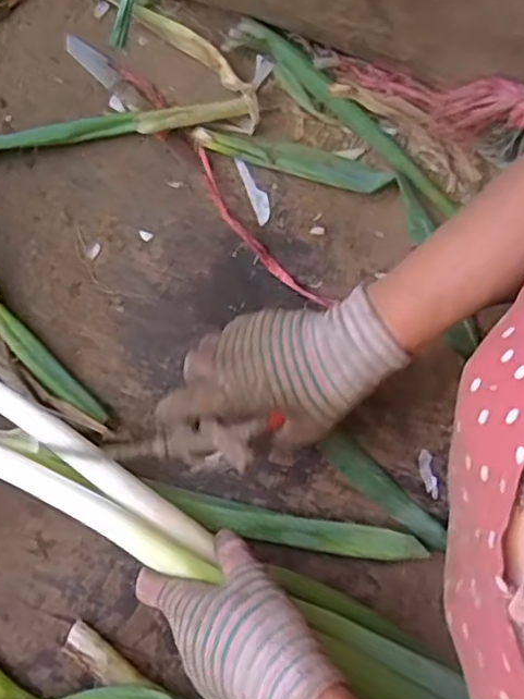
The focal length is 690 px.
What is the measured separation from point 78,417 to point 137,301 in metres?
0.112

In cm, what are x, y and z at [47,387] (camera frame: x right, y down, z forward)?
(-17.5, 3.0, 55.2)

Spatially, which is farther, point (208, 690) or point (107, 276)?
point (107, 276)

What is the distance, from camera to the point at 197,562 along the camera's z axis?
496 millimetres

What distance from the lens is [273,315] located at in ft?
1.616

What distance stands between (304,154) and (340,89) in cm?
6.4

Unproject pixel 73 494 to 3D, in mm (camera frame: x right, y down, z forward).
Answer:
(-141, 107, 514)

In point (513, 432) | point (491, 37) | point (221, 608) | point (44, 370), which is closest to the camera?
point (513, 432)

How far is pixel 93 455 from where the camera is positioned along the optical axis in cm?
52.2

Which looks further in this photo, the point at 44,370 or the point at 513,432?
the point at 44,370

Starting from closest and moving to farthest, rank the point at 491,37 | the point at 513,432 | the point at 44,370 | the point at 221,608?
the point at 513,432 → the point at 221,608 → the point at 491,37 → the point at 44,370

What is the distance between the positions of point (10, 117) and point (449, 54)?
38.1cm

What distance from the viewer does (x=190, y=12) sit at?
609mm

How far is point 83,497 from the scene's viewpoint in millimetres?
514

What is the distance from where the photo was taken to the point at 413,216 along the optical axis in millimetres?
586

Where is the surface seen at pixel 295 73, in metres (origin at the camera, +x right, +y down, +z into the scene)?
(0.030, -0.250, 0.601)

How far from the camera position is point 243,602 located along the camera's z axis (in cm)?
45.0

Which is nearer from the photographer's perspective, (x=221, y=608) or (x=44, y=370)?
(x=221, y=608)

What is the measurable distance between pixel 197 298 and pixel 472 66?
0.292m

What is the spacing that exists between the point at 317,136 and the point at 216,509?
333 mm

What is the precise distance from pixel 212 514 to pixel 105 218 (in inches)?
10.49

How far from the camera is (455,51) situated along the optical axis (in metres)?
0.529

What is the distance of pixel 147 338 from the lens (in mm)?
582
